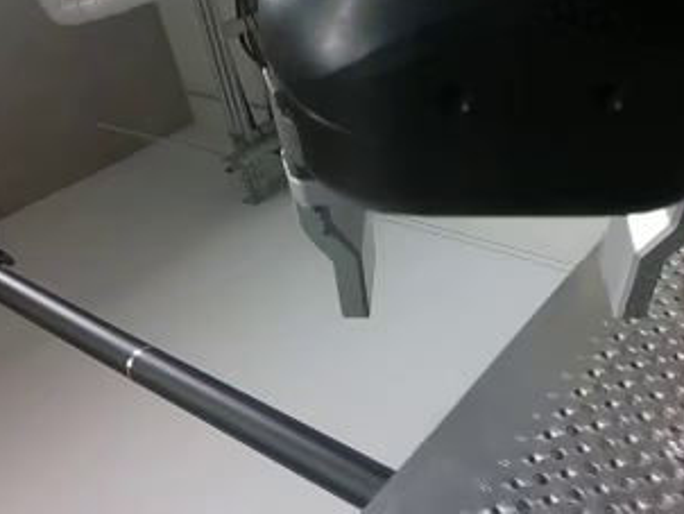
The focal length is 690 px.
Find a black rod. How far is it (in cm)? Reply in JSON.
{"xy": [347, 474], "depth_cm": 42.9}
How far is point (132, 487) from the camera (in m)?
1.338
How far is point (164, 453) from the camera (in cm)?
139.9
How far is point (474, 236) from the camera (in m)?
1.860
